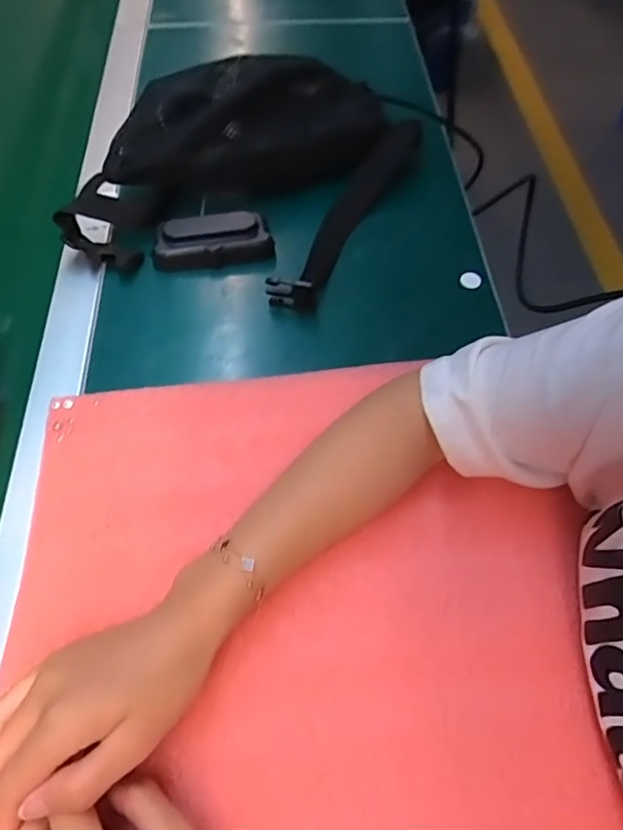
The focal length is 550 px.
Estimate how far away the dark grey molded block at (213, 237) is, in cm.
49.4
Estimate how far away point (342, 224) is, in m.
0.492
